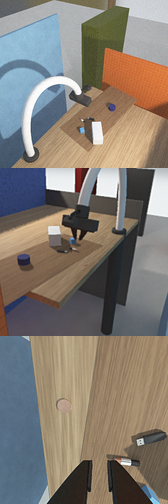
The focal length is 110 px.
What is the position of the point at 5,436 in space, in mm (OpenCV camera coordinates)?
(-355, 76, 580)

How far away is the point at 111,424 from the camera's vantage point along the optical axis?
0.586 ft

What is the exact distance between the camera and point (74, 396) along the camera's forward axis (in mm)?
173

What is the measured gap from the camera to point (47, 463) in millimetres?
217

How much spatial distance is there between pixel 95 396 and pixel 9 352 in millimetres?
614

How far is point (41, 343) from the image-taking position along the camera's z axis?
0.515ft

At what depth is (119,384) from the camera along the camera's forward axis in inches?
6.24

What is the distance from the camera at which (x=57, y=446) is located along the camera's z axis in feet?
0.67

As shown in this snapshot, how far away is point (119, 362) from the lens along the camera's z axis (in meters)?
0.15

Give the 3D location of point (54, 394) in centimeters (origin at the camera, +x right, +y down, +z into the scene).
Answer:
(-4.2, -3.8, 17.6)

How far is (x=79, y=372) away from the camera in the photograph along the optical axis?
0.531 feet

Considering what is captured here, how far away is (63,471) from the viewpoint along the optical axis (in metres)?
0.22

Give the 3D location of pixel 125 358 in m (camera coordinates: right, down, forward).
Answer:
(0.058, -0.085, 0.147)
